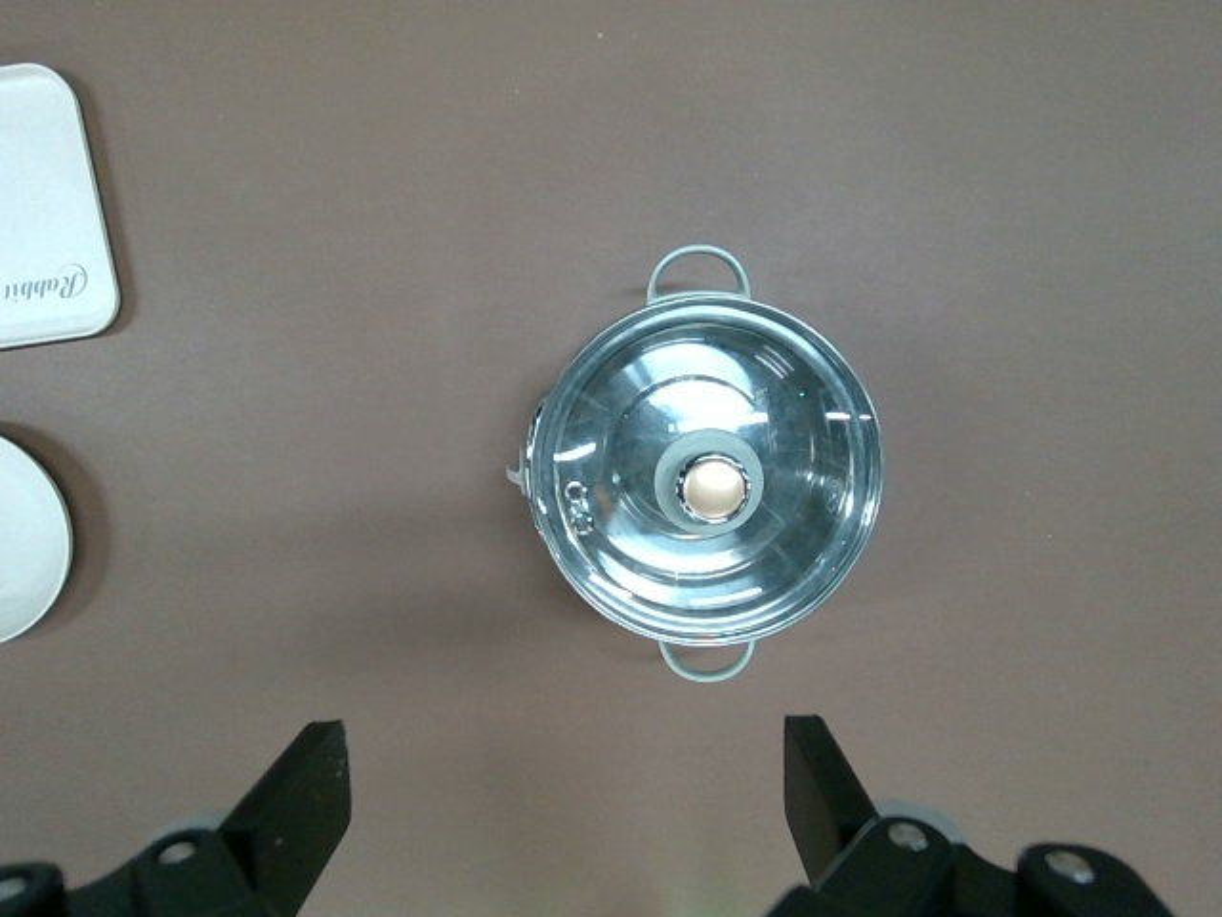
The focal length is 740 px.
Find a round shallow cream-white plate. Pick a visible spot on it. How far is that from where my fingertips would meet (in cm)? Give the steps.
Where the fingertips would meet: pixel (567, 730), depth ≈ 16.4 cm
Round shallow cream-white plate: pixel (35, 530), depth ≈ 65.3 cm
Forward = object depth - fingertip depth = 65.3 - 16.4 = 48.9 cm
Right of the fingertips ≈ -50.7 cm
Down from the fingertips ≈ 0.1 cm
Total distance = sqrt(forward^2 + right^2 + down^2) = sqrt(48.9^2 + (-50.7)^2 + 0.1^2) = 70.4 cm
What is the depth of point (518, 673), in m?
0.667
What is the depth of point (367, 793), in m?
0.683
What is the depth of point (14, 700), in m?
0.681
